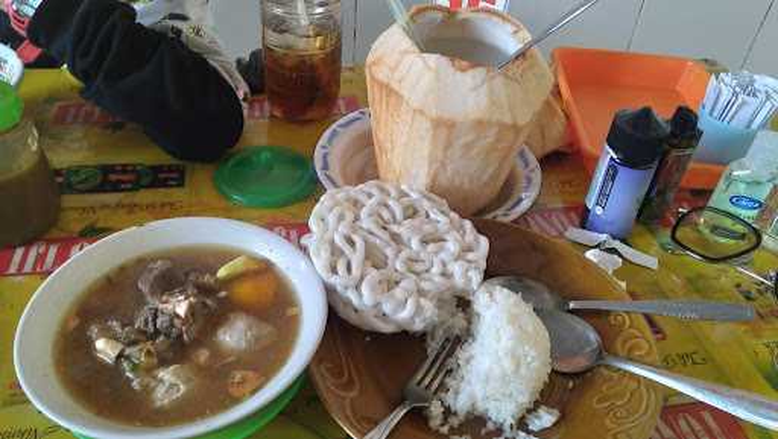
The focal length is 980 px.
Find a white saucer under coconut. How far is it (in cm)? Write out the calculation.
Location: (362, 166)
Opposite edges: (316, 148), (538, 193)
Span in the image = sqrt((538 - 316)^2 + (193 - 148)^2) = 227 px
Physical span: about 18.6 cm
Distance from the camera = focal length * physical span / span in the image = 980 * 18.6 / 227 = 80.3 cm
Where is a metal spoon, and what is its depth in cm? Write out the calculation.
Location: (643, 307)
Opposite edges: (485, 283), (752, 316)
Span in the image = sqrt((752 - 485)^2 + (316 - 283)^2) = 269 px
Physical span: about 18.6 cm
Distance from the camera = focal length * physical span / span in the image = 980 * 18.6 / 269 = 67.8 cm
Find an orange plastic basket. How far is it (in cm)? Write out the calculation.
Location: (628, 90)
Opposite edges: (556, 73), (722, 166)
Span in the image = sqrt((722 - 556)^2 + (166 - 73)^2) = 190 px
Physical span: about 18.7 cm
Distance from the camera = focal length * physical span / span in the image = 980 * 18.7 / 190 = 96.5 cm
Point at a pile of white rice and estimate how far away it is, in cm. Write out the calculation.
Location: (497, 365)
Opposite edges: (480, 415), (520, 296)
Span in the image = sqrt((520 - 480)^2 + (415 - 296)^2) = 126 px
Physical span: about 7.9 cm
Distance from the camera = focal length * physical span / span in the image = 980 * 7.9 / 126 = 61.4 cm
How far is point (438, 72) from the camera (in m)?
0.696
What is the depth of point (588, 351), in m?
0.652
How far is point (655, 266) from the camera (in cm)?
75.9
